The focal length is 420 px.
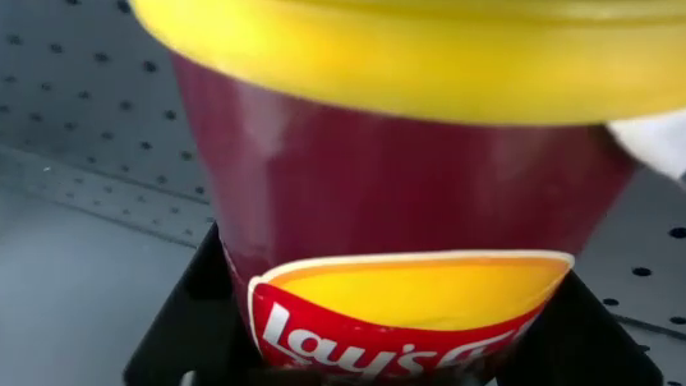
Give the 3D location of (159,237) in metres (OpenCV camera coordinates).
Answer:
(-0.136, 0.033, 0.308)

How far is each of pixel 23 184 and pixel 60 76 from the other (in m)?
0.17

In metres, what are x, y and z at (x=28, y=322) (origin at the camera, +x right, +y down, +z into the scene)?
(-0.208, 0.086, 0.273)

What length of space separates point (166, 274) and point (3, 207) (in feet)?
0.54

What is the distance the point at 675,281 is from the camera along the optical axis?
0.17m

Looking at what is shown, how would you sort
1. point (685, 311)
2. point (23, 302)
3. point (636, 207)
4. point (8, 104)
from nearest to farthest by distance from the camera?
point (636, 207) → point (685, 311) → point (8, 104) → point (23, 302)

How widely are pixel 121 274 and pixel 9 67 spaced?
14.8cm

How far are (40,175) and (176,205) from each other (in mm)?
123

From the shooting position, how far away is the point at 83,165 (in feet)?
0.86

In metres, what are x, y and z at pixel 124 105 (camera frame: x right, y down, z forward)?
(-0.106, -0.043, 0.200)

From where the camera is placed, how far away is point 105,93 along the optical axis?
198 mm

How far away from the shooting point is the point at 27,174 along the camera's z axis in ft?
0.99

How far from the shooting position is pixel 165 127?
203 millimetres

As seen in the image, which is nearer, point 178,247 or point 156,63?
point 156,63

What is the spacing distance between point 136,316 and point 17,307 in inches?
3.43

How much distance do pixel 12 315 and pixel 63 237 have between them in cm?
6.2

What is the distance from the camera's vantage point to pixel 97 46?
17.5 cm

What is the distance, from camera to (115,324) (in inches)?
10.55

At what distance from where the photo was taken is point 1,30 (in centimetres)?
18.9

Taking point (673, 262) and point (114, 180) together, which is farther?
point (114, 180)

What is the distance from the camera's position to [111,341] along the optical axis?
0.854 ft

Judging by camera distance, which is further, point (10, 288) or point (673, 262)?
point (10, 288)

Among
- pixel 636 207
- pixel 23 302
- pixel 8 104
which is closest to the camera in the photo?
pixel 636 207
